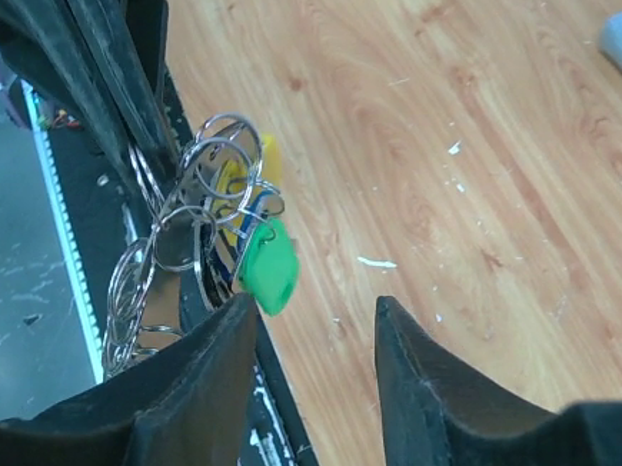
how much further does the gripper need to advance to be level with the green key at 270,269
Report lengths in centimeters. Approx. 1.0 cm
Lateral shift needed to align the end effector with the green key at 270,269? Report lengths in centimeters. Left by 1.2 cm
